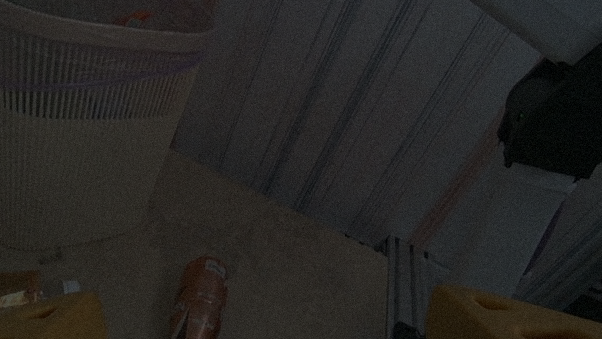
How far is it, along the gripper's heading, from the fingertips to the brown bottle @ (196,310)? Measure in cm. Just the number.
25.5

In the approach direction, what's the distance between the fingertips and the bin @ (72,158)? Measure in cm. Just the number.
30.8

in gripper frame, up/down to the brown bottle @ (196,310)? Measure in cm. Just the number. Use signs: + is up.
-27.3

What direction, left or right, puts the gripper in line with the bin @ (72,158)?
left

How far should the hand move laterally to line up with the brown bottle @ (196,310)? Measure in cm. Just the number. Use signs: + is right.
-6.8

